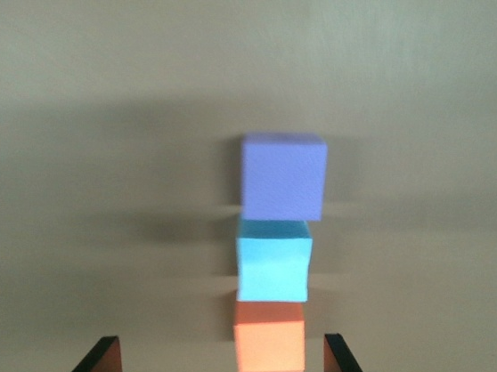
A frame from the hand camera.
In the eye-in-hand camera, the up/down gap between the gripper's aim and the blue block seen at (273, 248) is 0.023 m up.
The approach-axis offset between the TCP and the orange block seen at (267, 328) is 0.140 m.
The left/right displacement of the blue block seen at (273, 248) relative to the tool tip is 0.033 m to the right.
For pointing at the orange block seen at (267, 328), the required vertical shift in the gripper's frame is down.
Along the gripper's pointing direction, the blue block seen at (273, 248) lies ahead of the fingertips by 0.099 m.
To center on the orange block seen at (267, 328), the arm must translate right.
